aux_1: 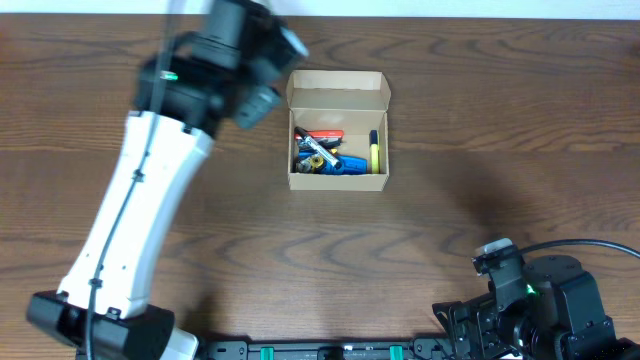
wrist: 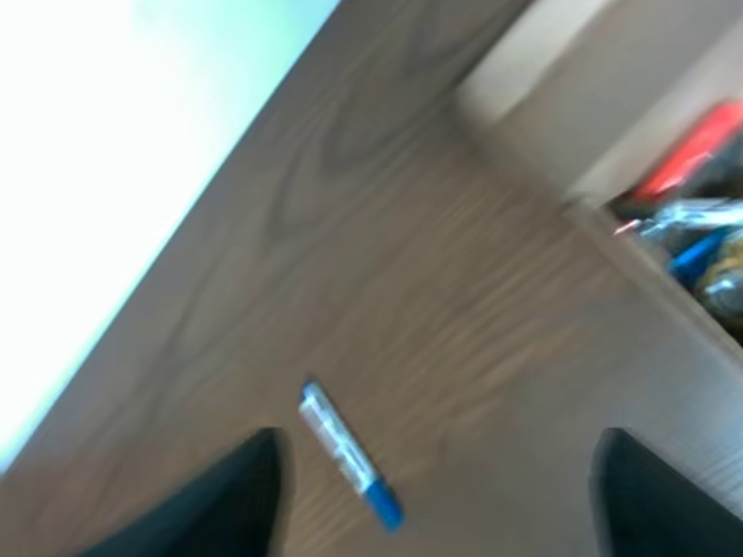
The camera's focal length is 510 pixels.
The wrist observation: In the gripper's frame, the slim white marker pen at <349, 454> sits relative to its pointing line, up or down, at 25.5cm down.
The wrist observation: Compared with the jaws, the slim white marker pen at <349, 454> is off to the left.
